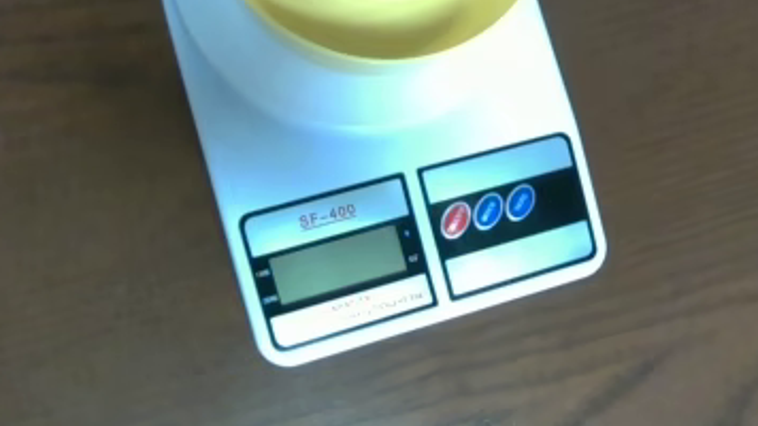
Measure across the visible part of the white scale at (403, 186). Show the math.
Actual size ~ 14.9 cm
Edge pixels: (199, 132), (547, 38)
Size in the image = sqrt((547 - 199)**2 + (132 - 38)**2) = 360 px
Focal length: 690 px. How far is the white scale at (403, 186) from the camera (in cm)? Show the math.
Distance = focal length * actual size / size in the image = 690 * 14.9 / 360 = 28.6 cm
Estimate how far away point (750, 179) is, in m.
0.326
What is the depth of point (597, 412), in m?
0.302
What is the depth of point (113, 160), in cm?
28.2
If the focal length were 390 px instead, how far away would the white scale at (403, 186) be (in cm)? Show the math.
Distance = focal length * actual size / size in the image = 390 * 14.9 / 360 = 16.1 cm
